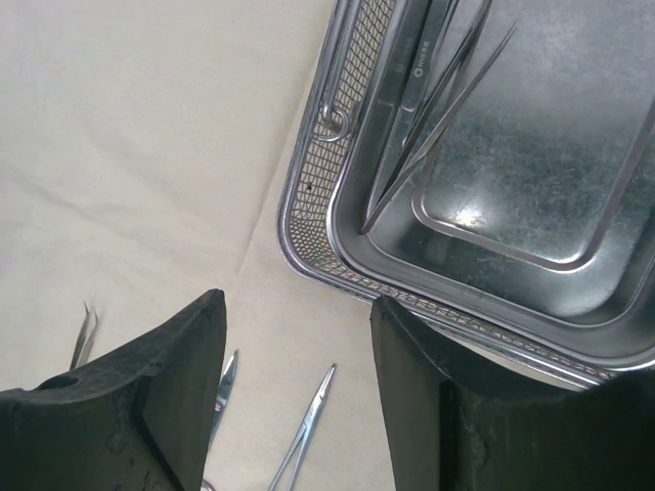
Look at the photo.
Depth of the spot at pixel column 204, row 370 from the viewer (millimeters)? Roughly is fine.
113mm
the camera and the spot at pixel column 363, row 314 more than 190mm apart?
Yes
In this picture, how far from the camera is the spot at pixel column 432, row 292 (millimeters)? Roughly is fine.
216mm
